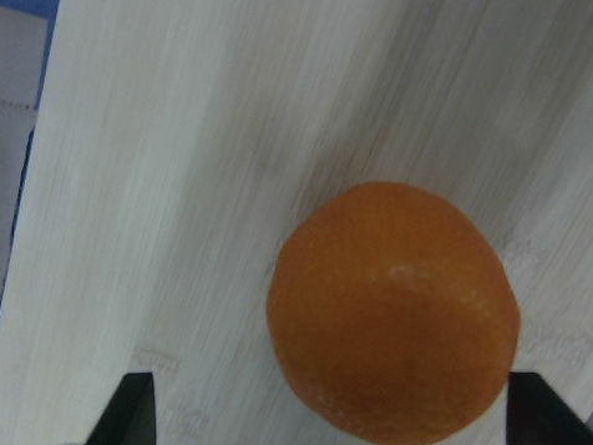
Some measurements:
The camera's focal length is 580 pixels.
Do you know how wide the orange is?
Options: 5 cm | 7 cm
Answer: 7 cm
